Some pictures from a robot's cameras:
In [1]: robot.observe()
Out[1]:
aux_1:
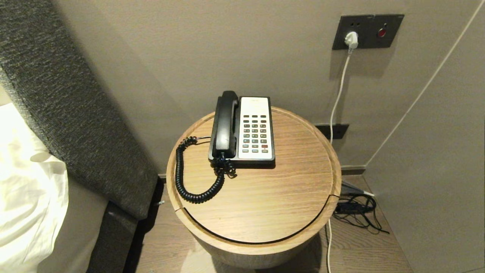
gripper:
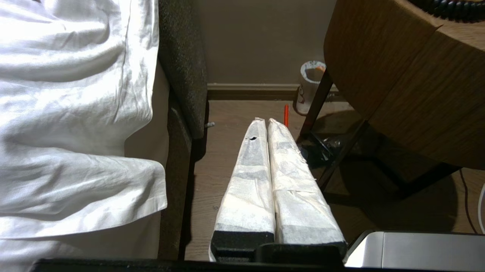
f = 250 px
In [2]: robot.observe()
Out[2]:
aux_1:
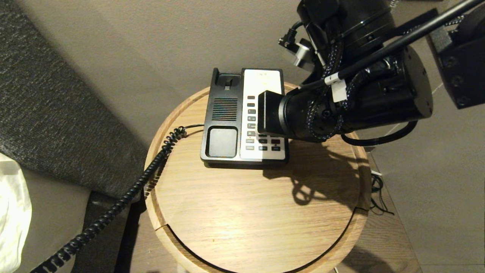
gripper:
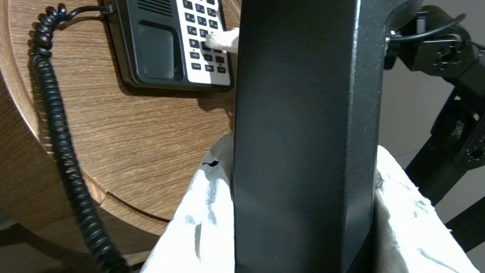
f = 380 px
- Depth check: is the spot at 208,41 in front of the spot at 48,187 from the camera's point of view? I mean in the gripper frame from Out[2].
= No.
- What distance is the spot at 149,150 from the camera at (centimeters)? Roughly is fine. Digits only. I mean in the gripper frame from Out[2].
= 39
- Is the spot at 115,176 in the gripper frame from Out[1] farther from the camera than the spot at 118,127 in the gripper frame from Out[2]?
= No.
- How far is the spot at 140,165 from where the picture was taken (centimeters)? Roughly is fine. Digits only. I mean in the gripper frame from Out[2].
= 38
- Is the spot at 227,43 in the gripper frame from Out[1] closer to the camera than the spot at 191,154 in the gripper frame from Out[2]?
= No.
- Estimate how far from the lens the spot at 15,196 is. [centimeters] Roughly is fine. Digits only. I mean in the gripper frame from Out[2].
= 37
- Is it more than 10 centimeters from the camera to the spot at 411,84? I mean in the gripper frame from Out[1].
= Yes.
